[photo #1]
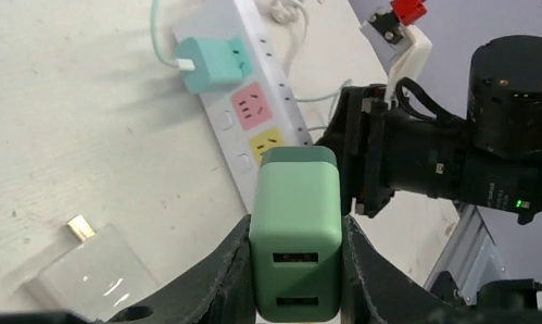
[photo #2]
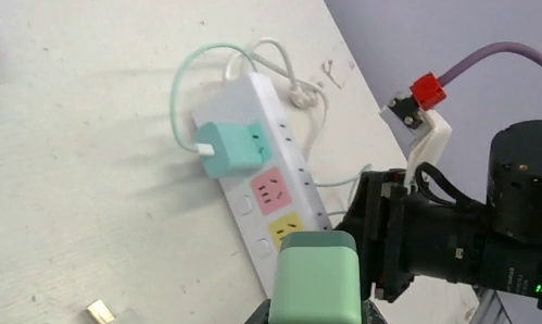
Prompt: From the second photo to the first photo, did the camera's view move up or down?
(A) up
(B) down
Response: B

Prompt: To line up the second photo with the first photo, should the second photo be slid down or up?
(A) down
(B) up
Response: B

